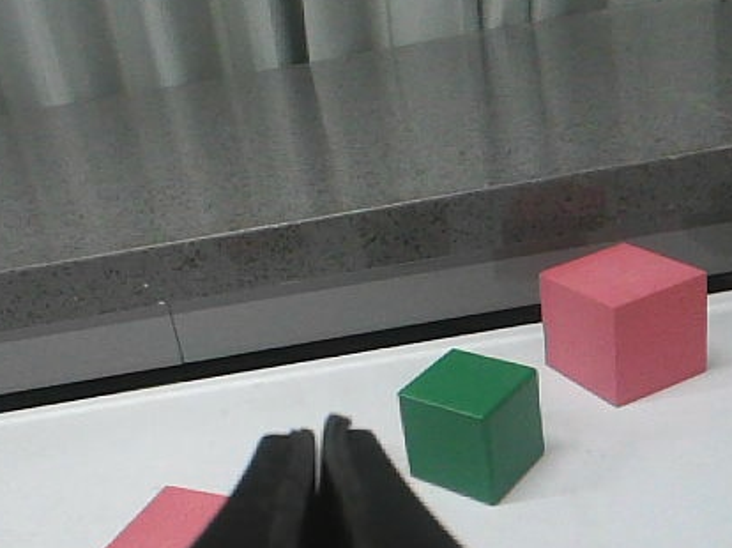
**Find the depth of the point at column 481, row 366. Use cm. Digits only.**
42

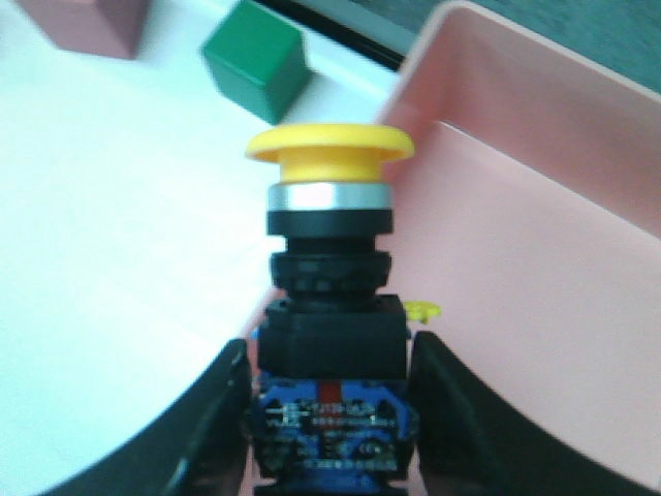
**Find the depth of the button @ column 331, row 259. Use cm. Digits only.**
9

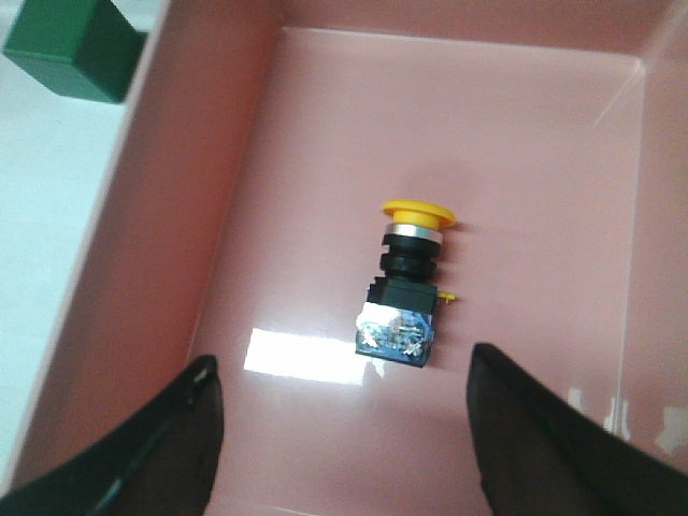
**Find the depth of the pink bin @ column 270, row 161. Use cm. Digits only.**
29

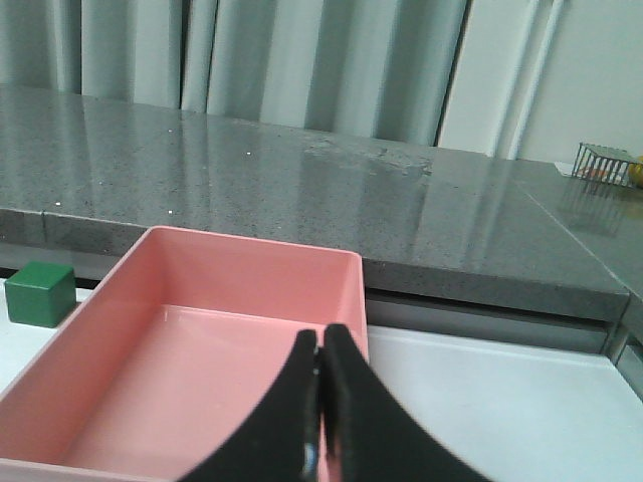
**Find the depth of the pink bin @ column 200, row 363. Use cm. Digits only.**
51

